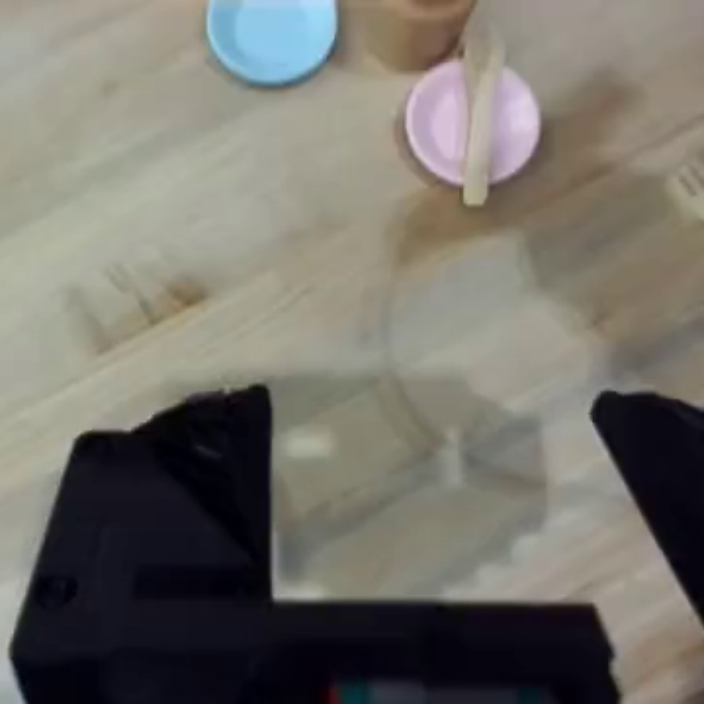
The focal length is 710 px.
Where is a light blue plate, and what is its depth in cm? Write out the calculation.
Pixel: (272, 36)
Endpoints: (210, 43), (333, 43)
Span in pixels = 333 - 210 = 123 px
Real span ≈ 7.5 cm
Depth = focal length * real span / span in pixels = 710 * 7.5 / 123 = 43.3 cm
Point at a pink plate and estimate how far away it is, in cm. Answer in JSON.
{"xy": [439, 96], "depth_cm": 42.9}
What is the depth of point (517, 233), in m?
0.43
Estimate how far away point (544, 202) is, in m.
0.43
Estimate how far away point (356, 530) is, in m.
0.41
